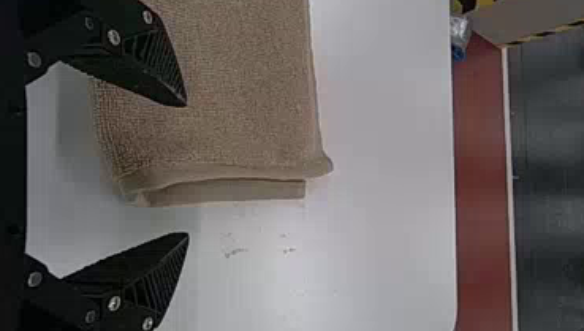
Between the point at (214, 27) and the point at (404, 254), the one lying at greater depth is the point at (404, 254).
Between the point at (474, 246) and the point at (135, 151), the one lying at greater depth is the point at (474, 246).
From the look of it, the point at (87, 140) is 20.2 cm from the camera.
The camera sees the point at (102, 110) at a depth of 19.8 cm.
The distance between the lens and the point at (184, 170) is 21.6 cm.
The distance from the point at (214, 27) to the point at (474, 246) is 233.2 cm.
